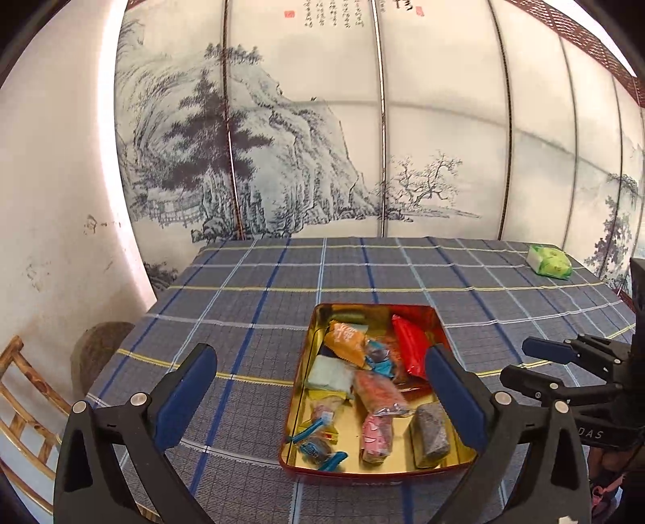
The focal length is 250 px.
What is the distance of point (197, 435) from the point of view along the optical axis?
0.699 feet

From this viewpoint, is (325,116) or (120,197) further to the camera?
(120,197)

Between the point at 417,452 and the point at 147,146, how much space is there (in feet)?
3.459

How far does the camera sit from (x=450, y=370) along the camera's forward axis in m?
0.084

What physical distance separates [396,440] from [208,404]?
223 millimetres

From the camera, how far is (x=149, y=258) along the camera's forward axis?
86.4 cm

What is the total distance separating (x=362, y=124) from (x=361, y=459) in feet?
2.677

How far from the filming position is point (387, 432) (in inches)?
7.60

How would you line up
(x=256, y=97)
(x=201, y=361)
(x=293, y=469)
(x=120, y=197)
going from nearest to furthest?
(x=201, y=361)
(x=293, y=469)
(x=256, y=97)
(x=120, y=197)

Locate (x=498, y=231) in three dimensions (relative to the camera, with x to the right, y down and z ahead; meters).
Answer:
(0.699, -0.168, 0.787)

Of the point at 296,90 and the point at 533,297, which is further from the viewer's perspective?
the point at 296,90

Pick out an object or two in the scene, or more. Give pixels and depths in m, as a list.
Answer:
- red packet (410,347): 0.288 m
- painted screen (363,140): 0.699 m
- counter (249,306): 0.441 m
- grey bar (431,433): 0.180 m
- tin (379,470): 0.184 m
- pink sweet (375,437): 0.189 m

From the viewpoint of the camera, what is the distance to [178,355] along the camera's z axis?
12.78 inches

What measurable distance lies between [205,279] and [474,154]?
3.021 ft

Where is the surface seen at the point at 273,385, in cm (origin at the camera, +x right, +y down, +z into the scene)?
(-5.9, 14.1, 28.6)

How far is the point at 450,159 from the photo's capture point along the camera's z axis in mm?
696

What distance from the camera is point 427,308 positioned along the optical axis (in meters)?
0.333

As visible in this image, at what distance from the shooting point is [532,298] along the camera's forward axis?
1.307 ft
